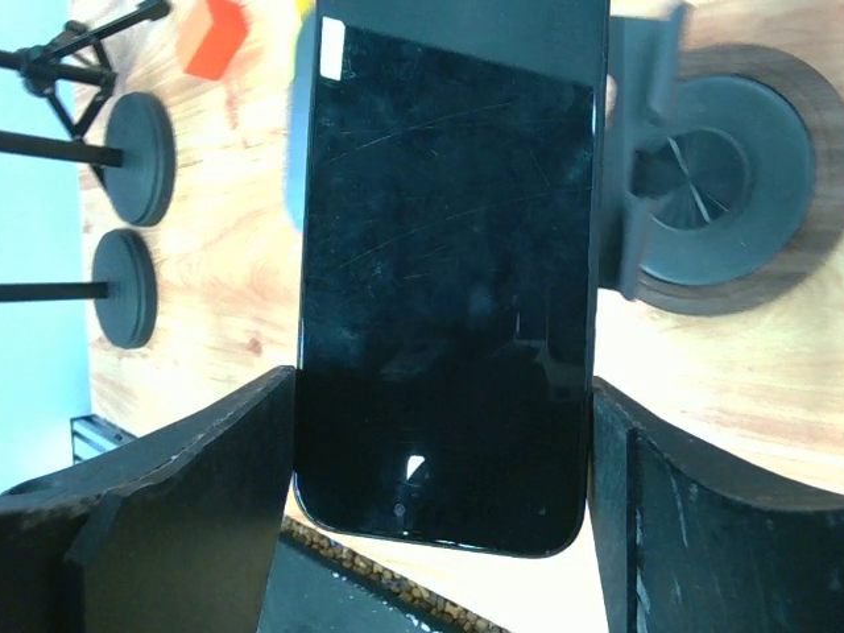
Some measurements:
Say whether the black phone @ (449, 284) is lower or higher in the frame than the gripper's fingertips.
The black phone @ (449, 284) is higher in the frame.
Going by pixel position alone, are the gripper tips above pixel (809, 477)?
Yes.
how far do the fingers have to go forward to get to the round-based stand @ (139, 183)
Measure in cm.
29.6 cm.
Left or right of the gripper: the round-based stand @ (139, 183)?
Hmm, left.
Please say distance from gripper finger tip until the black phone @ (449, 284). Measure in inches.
1.4 in from the fingertips.
